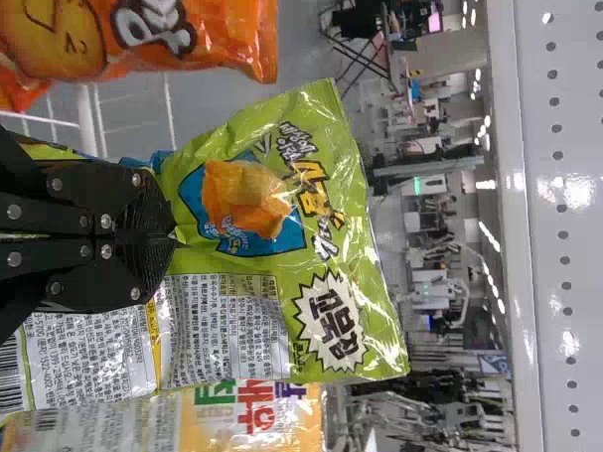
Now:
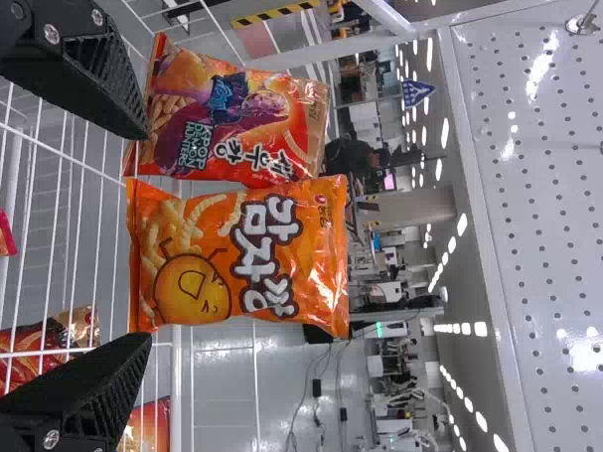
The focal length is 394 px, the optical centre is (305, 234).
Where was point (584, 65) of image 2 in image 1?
out of view
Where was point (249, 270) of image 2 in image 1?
out of view
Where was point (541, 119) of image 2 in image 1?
out of view
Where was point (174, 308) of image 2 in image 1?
[29, 50]
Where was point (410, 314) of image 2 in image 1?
[447, 165]
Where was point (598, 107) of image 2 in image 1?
out of view
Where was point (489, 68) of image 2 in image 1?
out of view
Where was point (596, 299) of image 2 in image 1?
out of view
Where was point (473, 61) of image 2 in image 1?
out of view
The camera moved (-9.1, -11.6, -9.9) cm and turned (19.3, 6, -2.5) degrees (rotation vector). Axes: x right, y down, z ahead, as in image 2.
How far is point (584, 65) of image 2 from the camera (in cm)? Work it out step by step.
Same point in image 1: out of view, so can't triangulate
Depth ~ 39.7 cm
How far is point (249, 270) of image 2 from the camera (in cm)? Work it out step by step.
Same point in image 1: out of view, so can't triangulate
Depth ~ 37.6 cm
